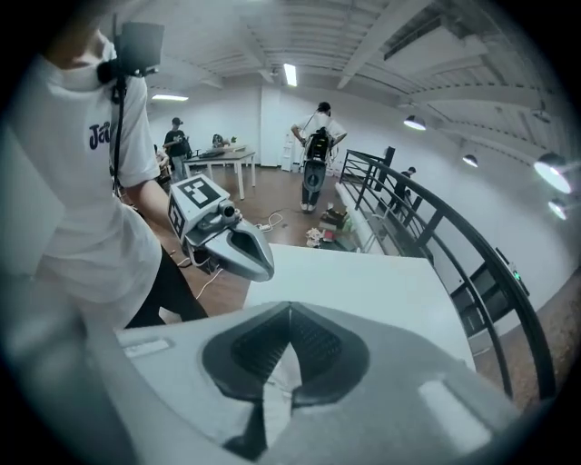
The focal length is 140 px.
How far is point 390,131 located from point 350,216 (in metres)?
3.84

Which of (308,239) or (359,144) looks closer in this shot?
(308,239)

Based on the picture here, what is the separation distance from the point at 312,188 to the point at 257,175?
2192mm

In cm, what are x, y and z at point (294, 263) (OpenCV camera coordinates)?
(1.0, 10.4, 47.4)

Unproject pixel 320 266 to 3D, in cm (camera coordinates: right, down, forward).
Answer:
(10.3, 11.4, 47.2)

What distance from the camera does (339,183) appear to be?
3453 millimetres

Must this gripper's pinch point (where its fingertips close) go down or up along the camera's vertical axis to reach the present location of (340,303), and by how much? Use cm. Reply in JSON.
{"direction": "down", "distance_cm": 15.2}

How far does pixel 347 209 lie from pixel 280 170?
10.192ft

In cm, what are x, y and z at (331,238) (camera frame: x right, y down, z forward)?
(50.7, 5.3, 170.0)

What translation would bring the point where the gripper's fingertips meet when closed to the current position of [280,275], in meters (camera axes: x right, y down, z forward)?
(-0.031, 0.082, 0.327)

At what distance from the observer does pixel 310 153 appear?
1903mm

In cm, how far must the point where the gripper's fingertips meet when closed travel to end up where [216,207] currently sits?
16.7

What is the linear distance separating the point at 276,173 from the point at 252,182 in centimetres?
120.6

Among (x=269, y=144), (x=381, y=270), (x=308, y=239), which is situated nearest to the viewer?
(x=381, y=270)

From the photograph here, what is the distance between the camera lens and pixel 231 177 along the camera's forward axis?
11.275ft

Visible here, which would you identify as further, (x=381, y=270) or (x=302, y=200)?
(x=302, y=200)

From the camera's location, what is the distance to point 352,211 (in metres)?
2.31

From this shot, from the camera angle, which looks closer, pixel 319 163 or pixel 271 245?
pixel 271 245

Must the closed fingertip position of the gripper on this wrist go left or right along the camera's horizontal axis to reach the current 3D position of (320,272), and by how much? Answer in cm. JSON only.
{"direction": "right", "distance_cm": 10.6}

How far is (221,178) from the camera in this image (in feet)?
10.97

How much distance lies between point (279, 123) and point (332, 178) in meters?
2.41

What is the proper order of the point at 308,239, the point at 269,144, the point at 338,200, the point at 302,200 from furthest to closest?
the point at 269,144 → the point at 338,200 → the point at 302,200 → the point at 308,239

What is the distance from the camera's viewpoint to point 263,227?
6.042 feet

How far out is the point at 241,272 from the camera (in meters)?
0.18

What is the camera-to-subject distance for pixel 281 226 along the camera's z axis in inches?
77.09

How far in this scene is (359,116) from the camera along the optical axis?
10.436 feet

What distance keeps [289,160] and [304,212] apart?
264.7cm
